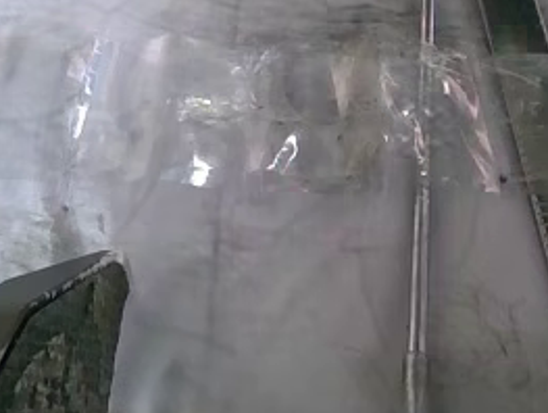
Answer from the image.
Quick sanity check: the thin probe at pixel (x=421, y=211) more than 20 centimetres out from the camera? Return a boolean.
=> false
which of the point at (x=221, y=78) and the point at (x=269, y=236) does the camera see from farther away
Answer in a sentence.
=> The point at (x=221, y=78) is more distant.
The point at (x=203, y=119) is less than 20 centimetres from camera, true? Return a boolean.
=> true
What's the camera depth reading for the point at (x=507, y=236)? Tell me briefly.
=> 10.7 centimetres from the camera.
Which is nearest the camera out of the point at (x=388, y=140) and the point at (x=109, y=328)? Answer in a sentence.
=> The point at (x=109, y=328) is nearer.
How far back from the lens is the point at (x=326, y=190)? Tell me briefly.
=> 11.3 centimetres.
